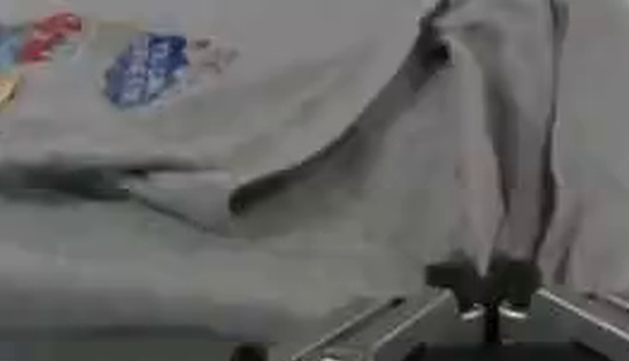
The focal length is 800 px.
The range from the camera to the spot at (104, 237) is 0.282 metres.
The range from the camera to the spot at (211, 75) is 0.352 metres.
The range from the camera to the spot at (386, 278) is 0.235 metres.
